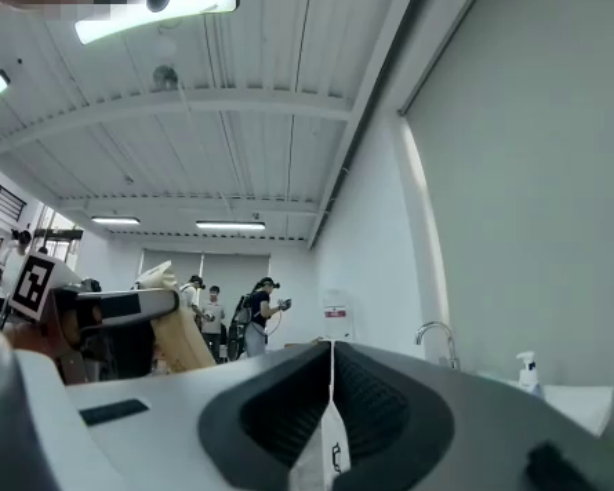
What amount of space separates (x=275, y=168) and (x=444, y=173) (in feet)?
7.274

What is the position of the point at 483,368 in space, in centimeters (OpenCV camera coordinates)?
(75.2, 55.2, 64.5)

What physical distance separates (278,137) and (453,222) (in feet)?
6.567

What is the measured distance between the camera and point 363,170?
185.8 cm

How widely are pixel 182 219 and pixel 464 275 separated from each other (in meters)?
4.773

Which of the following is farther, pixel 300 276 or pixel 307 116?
pixel 300 276

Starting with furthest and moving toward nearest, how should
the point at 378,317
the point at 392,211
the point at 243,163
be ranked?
the point at 243,163 → the point at 378,317 → the point at 392,211

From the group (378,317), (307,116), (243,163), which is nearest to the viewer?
(378,317)

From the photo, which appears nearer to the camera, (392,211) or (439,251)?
(439,251)

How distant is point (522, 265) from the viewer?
0.538 metres

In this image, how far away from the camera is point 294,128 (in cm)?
207.4

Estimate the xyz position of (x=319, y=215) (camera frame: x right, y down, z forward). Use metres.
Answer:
(0.208, -0.507, 3.528)

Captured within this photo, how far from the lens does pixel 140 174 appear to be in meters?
2.742

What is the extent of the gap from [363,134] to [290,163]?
3.515 ft

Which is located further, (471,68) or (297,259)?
(297,259)

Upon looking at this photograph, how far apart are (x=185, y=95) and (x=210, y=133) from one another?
597 millimetres

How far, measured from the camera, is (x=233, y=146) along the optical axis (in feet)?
7.661

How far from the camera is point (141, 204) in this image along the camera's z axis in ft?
10.990

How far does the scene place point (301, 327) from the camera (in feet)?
14.269

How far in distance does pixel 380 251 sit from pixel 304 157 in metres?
1.664

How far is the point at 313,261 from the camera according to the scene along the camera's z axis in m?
4.763

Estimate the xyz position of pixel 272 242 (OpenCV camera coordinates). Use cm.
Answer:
(-79.9, -7.8, 481.3)

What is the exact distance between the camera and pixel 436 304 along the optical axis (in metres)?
0.940
